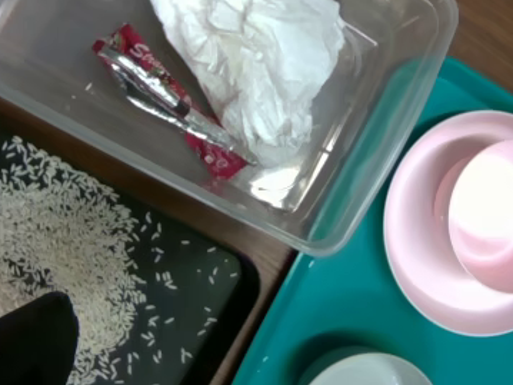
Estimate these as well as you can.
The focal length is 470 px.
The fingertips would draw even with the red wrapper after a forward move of 9.2 inches.
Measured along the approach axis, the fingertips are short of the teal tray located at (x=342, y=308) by 8.4 inches.
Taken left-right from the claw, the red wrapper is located 2.2 inches left.
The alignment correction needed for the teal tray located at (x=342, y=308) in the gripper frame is 1.3 inches right and 8.1 inches down.
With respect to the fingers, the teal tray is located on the right.
